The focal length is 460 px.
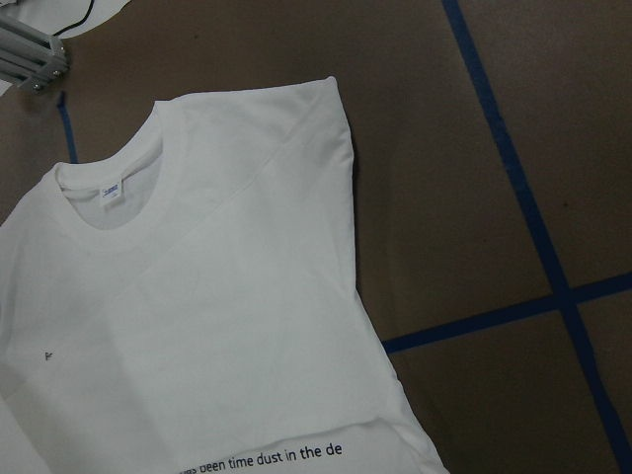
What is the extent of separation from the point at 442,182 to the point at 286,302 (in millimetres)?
155

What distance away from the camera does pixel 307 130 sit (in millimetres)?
370

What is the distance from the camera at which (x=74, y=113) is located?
49.8cm

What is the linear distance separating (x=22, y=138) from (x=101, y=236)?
0.179 m

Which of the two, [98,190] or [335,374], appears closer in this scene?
[335,374]

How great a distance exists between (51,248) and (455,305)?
42.9 centimetres

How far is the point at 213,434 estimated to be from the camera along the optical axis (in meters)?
0.395

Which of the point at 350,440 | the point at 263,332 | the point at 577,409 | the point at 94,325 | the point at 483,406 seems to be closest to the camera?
the point at 577,409

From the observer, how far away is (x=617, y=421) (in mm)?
279

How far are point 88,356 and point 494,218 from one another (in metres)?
0.409

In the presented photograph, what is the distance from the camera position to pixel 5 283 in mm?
529

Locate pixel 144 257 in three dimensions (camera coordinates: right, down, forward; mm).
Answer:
(-167, 21, 443)

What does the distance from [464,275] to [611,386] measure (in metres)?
0.110

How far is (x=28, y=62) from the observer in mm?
469

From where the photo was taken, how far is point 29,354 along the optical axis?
504 mm

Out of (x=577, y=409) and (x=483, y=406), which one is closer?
(x=577, y=409)

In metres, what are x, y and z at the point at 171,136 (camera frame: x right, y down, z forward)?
(-0.140, -0.095, 0.439)

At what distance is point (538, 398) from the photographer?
0.297m

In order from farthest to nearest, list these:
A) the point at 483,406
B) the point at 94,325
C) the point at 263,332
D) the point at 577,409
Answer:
the point at 94,325 > the point at 263,332 > the point at 483,406 > the point at 577,409

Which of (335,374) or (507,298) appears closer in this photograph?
(507,298)

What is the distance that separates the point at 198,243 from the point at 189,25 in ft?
0.695

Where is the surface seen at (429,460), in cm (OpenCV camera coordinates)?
(7.9, 15.8, 32.0)

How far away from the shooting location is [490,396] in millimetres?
310
